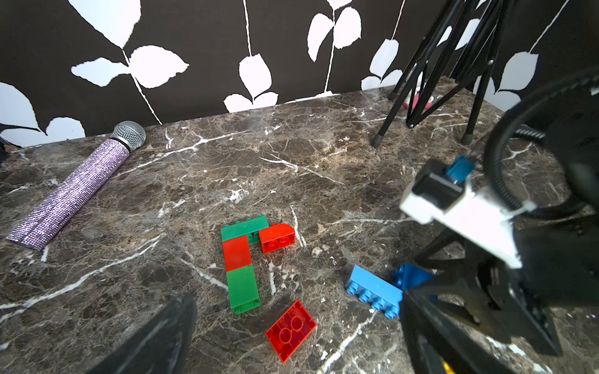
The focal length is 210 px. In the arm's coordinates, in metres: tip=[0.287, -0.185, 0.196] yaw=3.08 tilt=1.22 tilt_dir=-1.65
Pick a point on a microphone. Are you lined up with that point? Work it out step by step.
Microphone: at (74, 188)
Going straight down, the gripper lands at: (287, 349)
Offset right in the picture ≈ -0.326 m
Offset up in the picture ≈ 0.184 m
Picture right, in the arm's axes = (cos(yaw), sin(yaw)) = (cos(3.08), sin(3.08)) = (-0.998, 0.062)
Picture up, in the arm's axes = (-sin(yaw), cos(yaw)) = (-0.062, -0.998)
Move = offset right × picture right + offset up × picture up = -0.326 × (-0.998, 0.062) + 0.184 × (-0.062, -0.998) = (0.314, -0.204) m
Goal = tip + move = (0.287, -0.185) + (0.314, -0.204) = (0.601, -0.389) m
Distance to move = √(0.314² + (-0.204)²) = 0.374 m
Lined up (within 0.02 m)? 0.374 ≥ 0.02, so no
